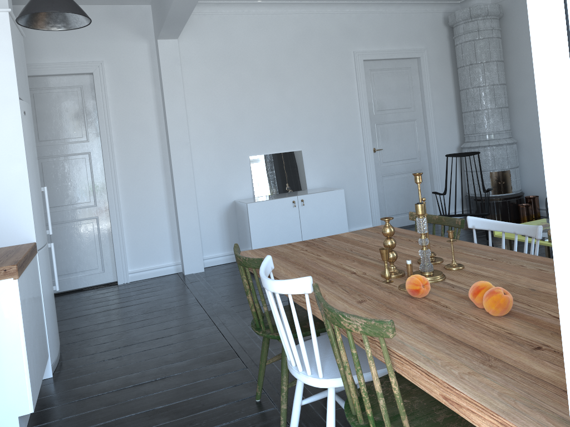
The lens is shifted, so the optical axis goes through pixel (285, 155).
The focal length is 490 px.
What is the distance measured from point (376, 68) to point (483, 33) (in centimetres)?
148

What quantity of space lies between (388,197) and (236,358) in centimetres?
408

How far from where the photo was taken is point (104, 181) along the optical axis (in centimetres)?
545

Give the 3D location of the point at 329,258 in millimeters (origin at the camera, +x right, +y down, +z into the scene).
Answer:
(228, 529, 2498)

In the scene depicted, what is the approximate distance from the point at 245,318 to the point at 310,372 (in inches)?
82.7

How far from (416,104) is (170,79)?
3.48 m

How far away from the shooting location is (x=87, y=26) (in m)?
5.38

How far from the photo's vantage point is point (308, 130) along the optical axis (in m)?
6.29

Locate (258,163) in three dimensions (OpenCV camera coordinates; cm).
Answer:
(-33, 10, 602)

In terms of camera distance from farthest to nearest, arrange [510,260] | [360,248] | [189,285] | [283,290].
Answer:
1. [189,285]
2. [360,248]
3. [510,260]
4. [283,290]

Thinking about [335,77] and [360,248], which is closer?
[360,248]

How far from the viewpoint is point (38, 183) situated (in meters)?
3.38

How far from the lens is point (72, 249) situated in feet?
17.5

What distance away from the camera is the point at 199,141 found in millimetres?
5786

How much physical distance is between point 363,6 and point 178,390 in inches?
210

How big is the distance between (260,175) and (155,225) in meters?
1.37

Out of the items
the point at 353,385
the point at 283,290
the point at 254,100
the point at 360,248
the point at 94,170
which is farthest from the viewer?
the point at 254,100

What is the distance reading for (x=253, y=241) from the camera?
5.41 meters

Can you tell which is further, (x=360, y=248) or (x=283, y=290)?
(x=360, y=248)

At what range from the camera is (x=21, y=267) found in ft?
8.30

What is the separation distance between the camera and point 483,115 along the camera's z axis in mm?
6605

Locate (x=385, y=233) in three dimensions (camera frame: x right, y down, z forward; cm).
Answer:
(42, 33, 205)

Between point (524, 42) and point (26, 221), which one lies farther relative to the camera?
point (524, 42)
